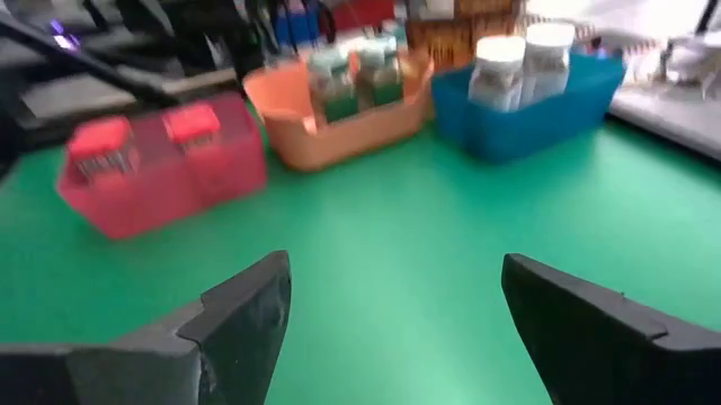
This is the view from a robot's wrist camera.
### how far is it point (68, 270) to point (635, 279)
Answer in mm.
478 mm

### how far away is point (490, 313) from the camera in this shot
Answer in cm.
25.5 cm

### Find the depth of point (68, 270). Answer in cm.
33.4 cm

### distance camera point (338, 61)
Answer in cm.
36.5 cm

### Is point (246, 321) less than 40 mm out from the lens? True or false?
False

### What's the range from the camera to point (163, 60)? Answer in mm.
834 mm

